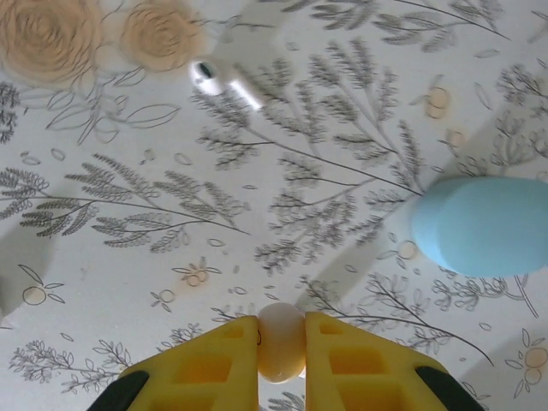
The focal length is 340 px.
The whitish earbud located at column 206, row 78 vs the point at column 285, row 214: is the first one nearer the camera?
Yep.
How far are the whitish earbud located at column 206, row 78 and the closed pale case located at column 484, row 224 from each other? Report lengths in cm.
11.9 cm.
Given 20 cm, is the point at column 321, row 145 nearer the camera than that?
Yep.
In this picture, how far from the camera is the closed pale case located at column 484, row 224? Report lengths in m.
0.129 m.
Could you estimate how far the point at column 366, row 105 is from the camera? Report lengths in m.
0.144 m.
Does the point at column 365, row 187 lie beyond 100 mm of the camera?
Yep.
